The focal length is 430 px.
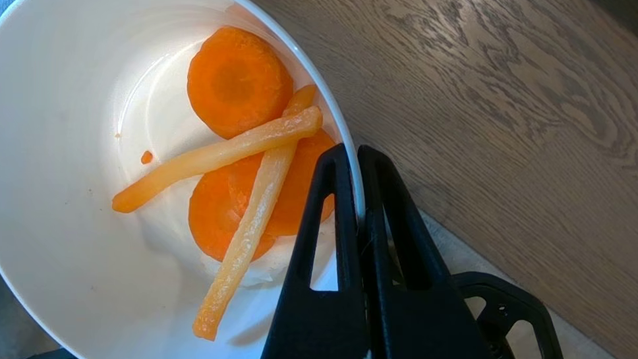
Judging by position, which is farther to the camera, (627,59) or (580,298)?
(580,298)

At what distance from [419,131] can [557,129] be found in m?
0.233

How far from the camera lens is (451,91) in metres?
0.727

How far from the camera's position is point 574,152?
0.727m

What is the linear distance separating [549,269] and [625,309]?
0.556ft

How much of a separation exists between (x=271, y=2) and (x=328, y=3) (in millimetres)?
101

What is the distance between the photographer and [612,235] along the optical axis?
76.3cm

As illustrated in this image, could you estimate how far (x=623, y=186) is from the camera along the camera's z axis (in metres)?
0.733

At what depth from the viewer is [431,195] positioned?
0.793m

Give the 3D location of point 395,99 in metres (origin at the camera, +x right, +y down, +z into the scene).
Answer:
(0.136, -0.141, 0.746)

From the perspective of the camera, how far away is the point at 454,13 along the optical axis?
687 millimetres

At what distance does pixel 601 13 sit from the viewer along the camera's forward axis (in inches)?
25.67

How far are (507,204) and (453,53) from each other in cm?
29.3

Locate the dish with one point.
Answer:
[47,152]

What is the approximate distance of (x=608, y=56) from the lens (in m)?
0.670

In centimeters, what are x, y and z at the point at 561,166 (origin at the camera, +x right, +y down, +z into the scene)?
(42.9, -2.2, 73.8)
